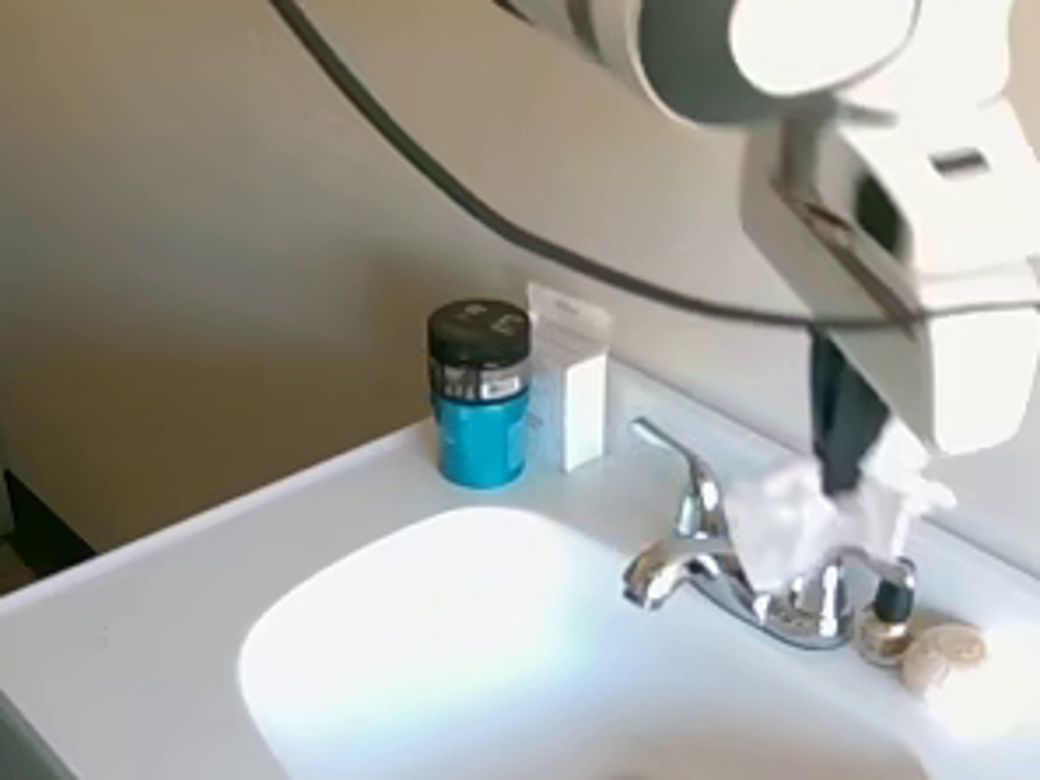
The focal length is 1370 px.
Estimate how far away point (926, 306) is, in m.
0.503
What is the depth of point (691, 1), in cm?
42.2
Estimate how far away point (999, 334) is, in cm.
51.2
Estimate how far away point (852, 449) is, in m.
0.647
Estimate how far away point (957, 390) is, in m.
0.520
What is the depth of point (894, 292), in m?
0.543
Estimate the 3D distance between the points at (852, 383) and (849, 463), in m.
0.058
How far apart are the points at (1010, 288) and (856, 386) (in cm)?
11.4
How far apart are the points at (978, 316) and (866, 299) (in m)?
0.065
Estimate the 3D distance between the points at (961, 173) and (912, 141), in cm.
2.2
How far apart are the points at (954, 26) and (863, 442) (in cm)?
21.0
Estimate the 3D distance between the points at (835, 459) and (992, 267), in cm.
16.0
